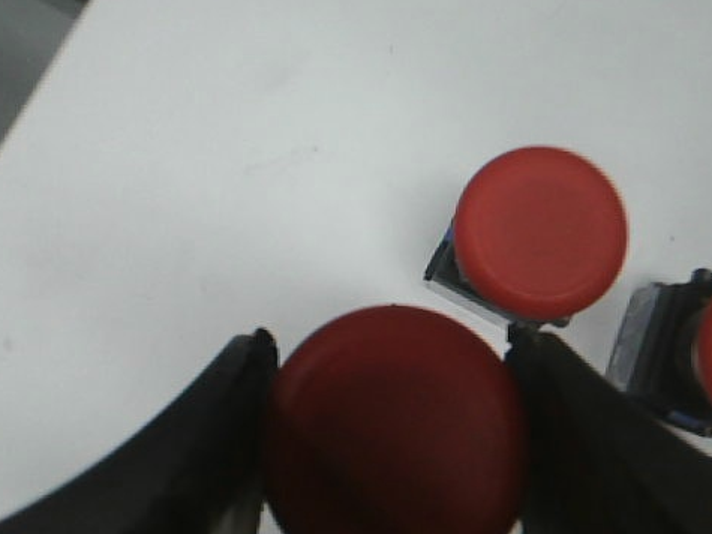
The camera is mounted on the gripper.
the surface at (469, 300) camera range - 207 mm.
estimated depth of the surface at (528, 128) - 238 mm.
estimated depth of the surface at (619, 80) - 239 mm.
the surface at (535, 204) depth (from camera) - 159 mm.
